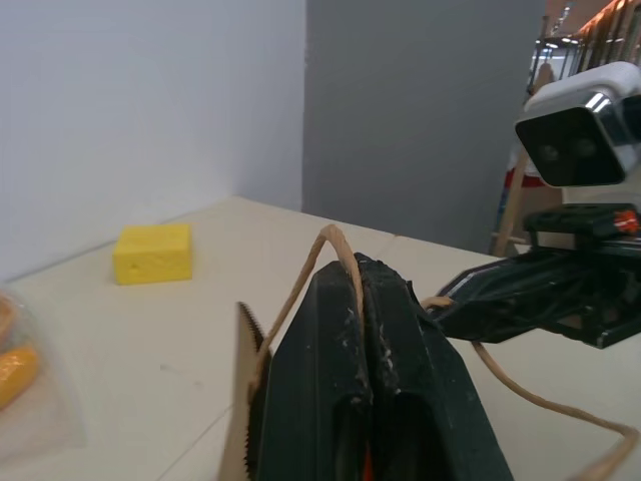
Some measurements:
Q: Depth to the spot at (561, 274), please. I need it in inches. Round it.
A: 6 inches
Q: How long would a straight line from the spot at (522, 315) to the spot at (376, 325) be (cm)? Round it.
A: 11 centimetres
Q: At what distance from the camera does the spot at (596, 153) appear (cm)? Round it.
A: 16 centimetres
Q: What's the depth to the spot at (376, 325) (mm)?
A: 66 millimetres
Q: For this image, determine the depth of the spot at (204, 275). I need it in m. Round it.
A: 0.56 metres
